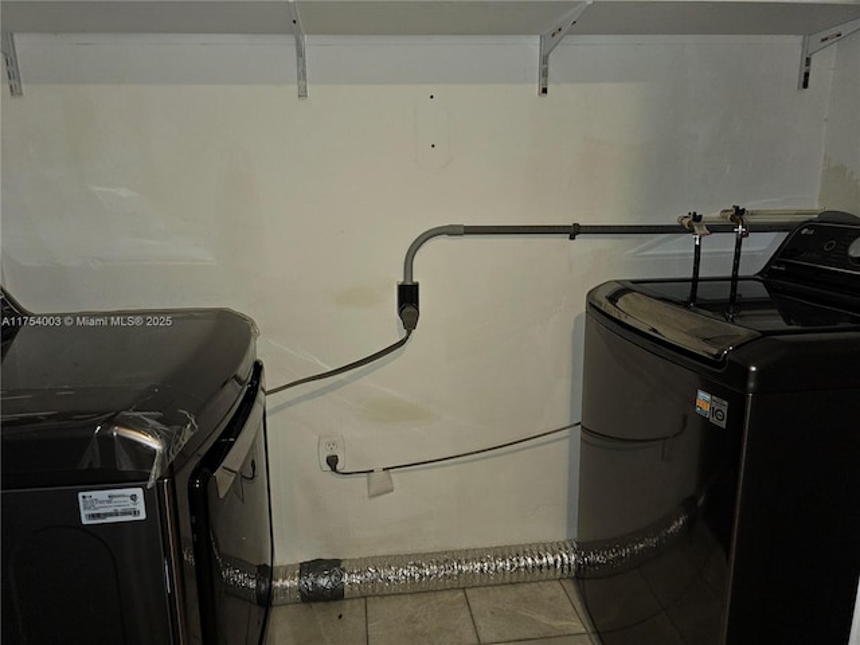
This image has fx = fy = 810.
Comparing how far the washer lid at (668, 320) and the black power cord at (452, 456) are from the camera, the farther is the black power cord.
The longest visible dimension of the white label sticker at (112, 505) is 0.11 meters.
